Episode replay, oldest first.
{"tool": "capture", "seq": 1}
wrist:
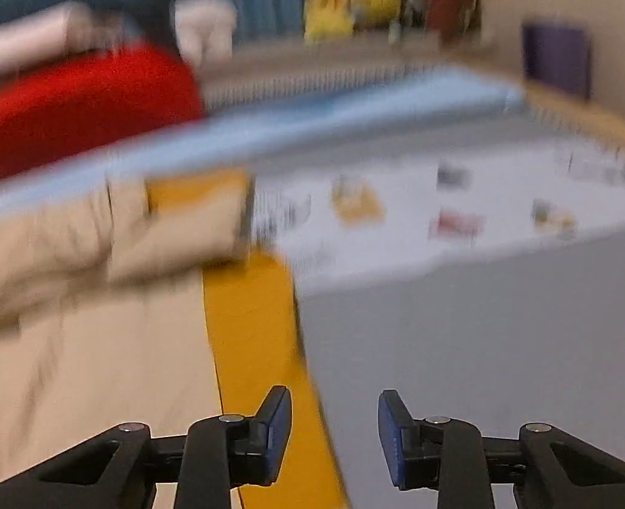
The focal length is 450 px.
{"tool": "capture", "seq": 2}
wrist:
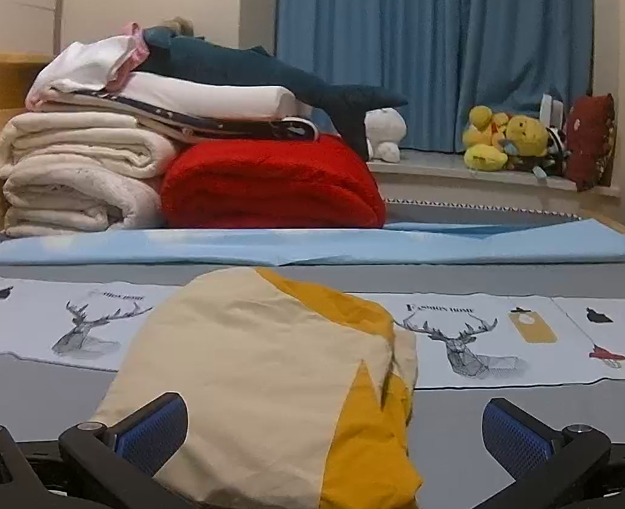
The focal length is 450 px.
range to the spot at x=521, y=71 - 205.7 cm.
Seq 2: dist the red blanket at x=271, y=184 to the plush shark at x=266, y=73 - 39.6 cm.
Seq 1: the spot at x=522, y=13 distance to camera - 129.6 cm.
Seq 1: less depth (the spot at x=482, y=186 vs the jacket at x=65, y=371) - The jacket at x=65, y=371.
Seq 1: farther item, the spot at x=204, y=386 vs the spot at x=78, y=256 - The spot at x=78, y=256.
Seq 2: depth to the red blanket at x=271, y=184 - 114.1 cm.
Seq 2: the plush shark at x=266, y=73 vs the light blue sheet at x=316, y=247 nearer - The light blue sheet.
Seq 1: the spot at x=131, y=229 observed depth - 58.2 cm.
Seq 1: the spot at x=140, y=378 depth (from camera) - 34.4 cm.
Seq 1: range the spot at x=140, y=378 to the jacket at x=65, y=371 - 8.5 cm.
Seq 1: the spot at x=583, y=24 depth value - 110.9 cm.
